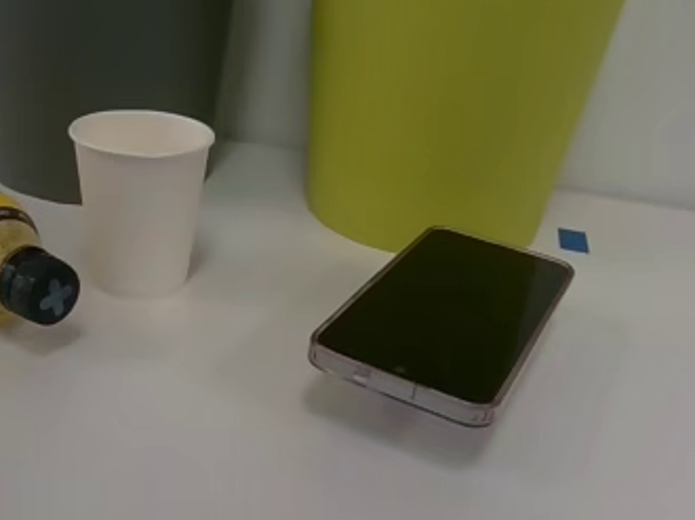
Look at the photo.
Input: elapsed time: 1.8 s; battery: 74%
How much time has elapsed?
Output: The elapsed time is 1.8 s.
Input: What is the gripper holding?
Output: No gripper is visible in the photo, so nothing can be seen being held.
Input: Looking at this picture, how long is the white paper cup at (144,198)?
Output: 4.0 in
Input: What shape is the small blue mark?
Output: The small blue mark is roughly square.
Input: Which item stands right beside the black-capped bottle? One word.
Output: Cup
